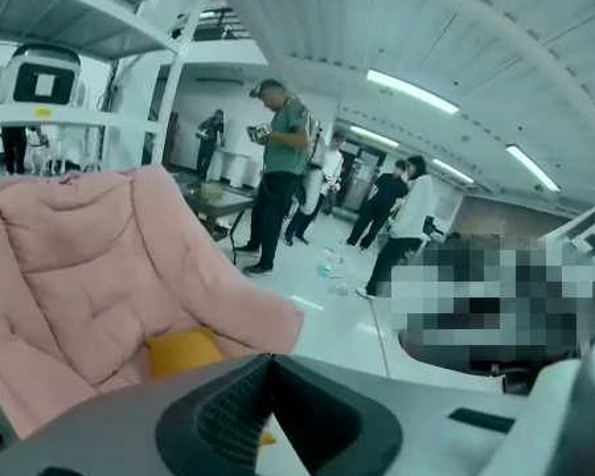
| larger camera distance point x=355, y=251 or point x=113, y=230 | Point x=355, y=251. |
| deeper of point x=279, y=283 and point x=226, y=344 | Point x=279, y=283. |
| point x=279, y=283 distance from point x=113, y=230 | 1.6 m. |
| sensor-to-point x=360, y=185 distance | 5.0 m. |
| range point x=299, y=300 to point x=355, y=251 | 2.2 m. |
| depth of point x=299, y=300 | 1.7 m. |
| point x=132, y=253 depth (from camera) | 0.5 m. |
